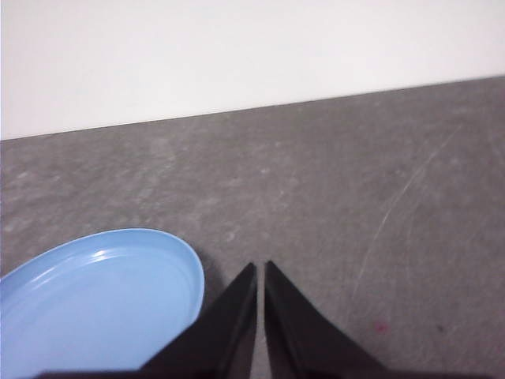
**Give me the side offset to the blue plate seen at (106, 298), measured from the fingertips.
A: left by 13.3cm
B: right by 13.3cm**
A

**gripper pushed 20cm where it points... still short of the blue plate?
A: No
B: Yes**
A

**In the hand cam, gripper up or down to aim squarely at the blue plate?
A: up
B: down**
B

